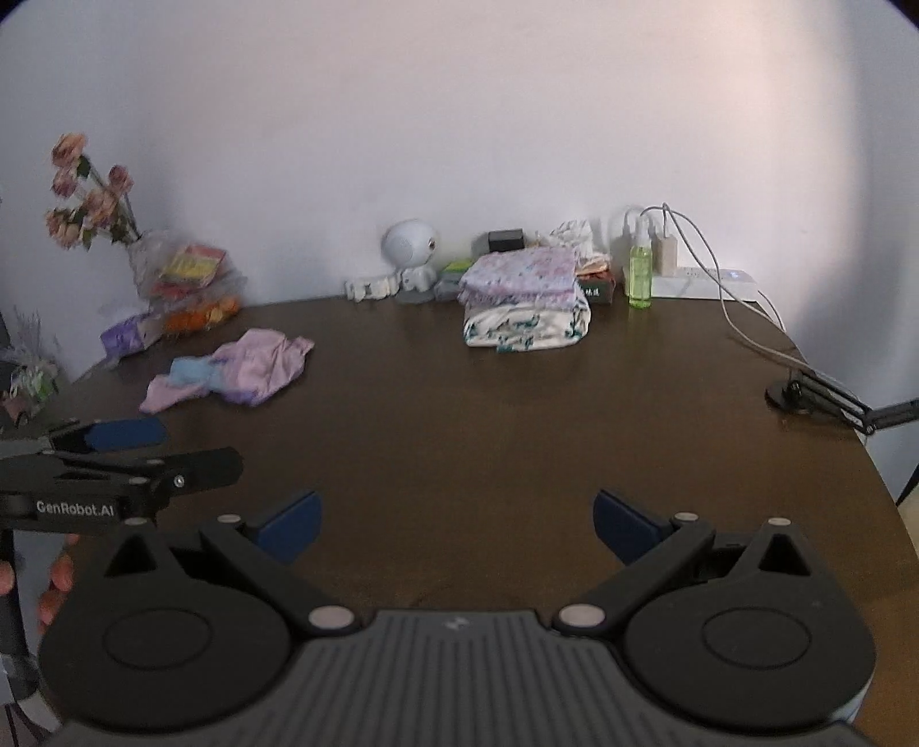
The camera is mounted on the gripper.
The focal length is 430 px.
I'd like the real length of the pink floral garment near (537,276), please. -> 13.2 centimetres
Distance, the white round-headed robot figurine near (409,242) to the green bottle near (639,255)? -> 35.7 centimetres
